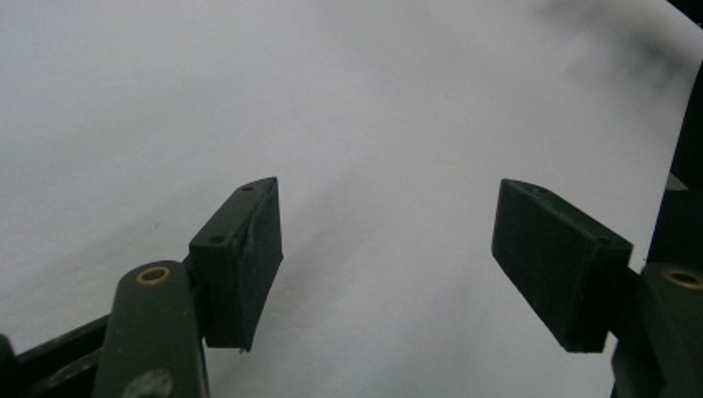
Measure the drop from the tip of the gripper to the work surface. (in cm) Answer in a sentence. The tips are 4.4 cm up.
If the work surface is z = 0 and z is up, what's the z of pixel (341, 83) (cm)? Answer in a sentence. Its height is 0.0 cm.
